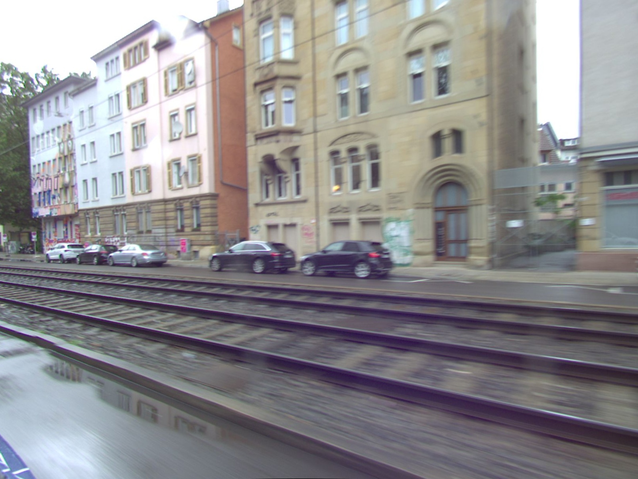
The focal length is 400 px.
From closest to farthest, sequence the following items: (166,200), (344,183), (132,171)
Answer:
(344,183)
(166,200)
(132,171)

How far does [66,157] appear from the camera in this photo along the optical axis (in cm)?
4142

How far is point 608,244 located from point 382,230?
8.45 metres

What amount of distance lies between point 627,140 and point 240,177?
21622mm

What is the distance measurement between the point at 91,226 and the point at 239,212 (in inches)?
672

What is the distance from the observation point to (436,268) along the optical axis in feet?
52.4

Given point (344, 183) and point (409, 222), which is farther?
point (344, 183)

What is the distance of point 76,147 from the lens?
3685 centimetres

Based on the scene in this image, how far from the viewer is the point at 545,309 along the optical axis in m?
6.91

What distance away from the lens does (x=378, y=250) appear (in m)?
14.9

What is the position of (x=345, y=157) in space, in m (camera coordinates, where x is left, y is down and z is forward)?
(-1.28, -3.95, 19.66)

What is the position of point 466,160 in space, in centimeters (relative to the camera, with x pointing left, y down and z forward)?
(-598, -312, 1637)

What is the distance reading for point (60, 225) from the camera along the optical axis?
147 ft

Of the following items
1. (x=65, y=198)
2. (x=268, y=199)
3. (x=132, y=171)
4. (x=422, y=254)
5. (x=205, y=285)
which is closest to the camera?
(x=205, y=285)

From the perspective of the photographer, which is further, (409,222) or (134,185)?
(134,185)

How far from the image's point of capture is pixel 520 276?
13.7m

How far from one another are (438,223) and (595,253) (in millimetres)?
5735

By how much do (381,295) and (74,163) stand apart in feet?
138

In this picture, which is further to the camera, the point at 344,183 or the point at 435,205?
the point at 344,183

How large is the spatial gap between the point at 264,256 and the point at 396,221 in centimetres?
621

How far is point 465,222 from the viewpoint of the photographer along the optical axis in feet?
56.1

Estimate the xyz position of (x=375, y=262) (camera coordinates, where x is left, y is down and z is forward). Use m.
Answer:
(-2.06, 0.80, 14.72)

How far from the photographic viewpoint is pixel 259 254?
17992 millimetres
